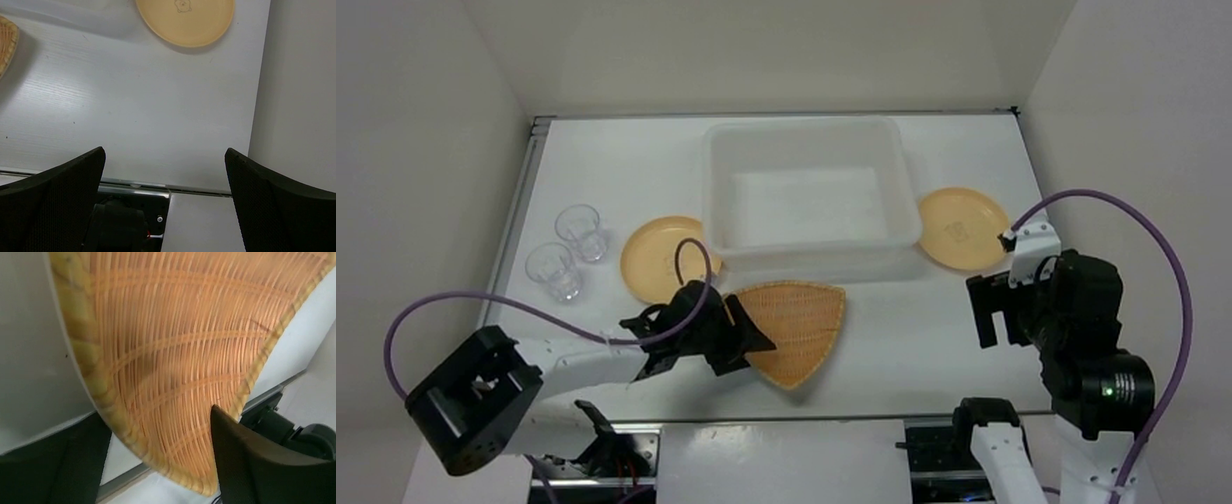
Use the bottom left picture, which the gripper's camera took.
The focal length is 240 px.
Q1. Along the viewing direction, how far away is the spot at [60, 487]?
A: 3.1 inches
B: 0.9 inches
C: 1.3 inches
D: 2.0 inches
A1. A: 3.1 inches

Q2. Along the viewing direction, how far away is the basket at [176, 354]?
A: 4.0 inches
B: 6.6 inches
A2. B: 6.6 inches

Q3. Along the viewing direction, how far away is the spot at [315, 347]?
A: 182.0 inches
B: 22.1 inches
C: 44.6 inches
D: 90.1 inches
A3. B: 22.1 inches

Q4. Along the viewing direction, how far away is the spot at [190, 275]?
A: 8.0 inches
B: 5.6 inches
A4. B: 5.6 inches

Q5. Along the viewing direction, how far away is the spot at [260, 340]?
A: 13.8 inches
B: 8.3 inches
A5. B: 8.3 inches

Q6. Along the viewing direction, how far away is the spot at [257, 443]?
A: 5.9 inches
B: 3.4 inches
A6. B: 3.4 inches

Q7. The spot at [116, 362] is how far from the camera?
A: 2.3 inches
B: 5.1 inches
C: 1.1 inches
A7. B: 5.1 inches

